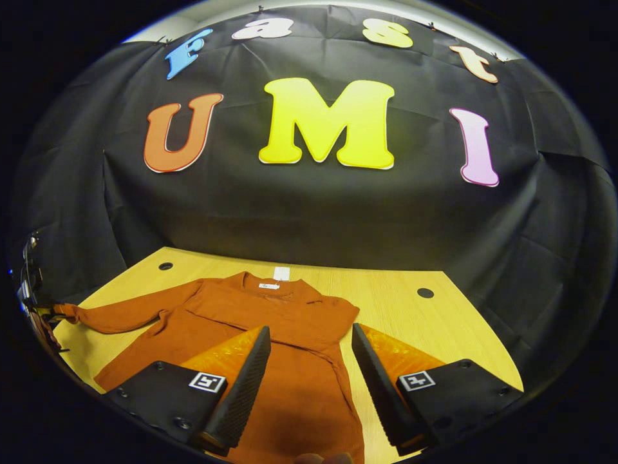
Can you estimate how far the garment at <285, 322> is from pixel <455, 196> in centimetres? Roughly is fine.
63 centimetres
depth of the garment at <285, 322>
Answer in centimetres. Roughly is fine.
40 centimetres
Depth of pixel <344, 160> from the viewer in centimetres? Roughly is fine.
51 centimetres
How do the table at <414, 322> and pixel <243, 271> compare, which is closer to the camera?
The table at <414, 322>
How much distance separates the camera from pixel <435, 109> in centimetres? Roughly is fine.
44 centimetres
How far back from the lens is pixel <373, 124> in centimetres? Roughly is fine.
47 centimetres
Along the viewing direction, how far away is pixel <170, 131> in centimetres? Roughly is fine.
50 centimetres
